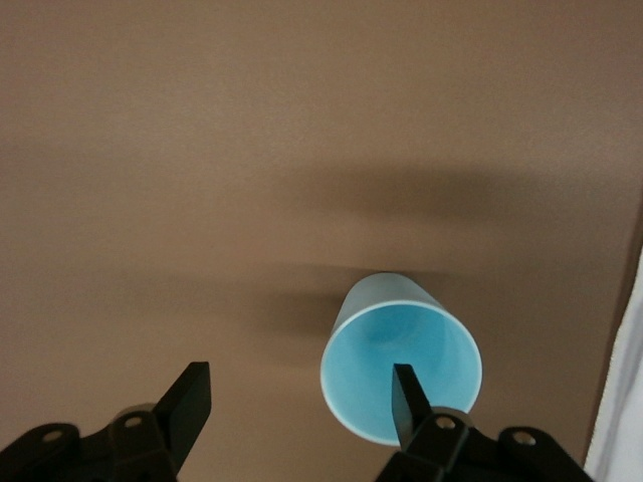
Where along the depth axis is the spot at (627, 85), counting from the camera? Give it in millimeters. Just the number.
226
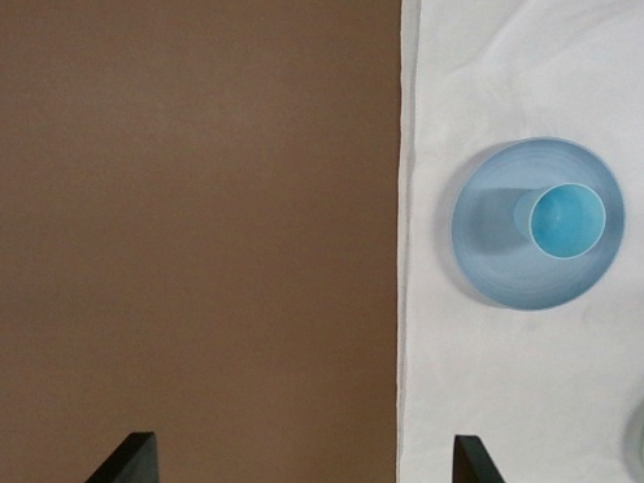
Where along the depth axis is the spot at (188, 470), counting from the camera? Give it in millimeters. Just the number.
662
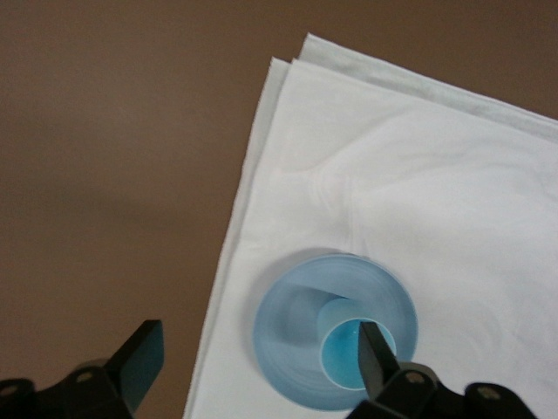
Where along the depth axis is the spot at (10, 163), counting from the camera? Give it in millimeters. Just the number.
384
